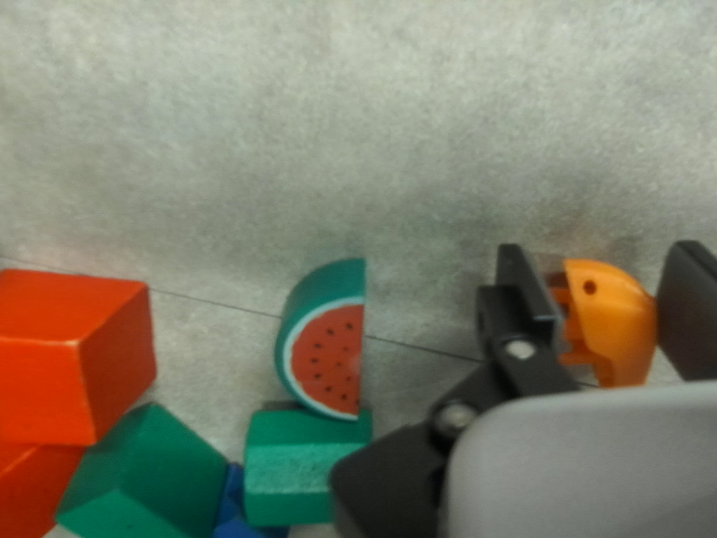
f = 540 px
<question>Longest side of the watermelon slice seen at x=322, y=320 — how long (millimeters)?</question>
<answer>45 millimetres.</answer>
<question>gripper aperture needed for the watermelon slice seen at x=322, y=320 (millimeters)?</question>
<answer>24 millimetres.</answer>
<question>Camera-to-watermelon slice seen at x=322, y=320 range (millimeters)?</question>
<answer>152 millimetres.</answer>
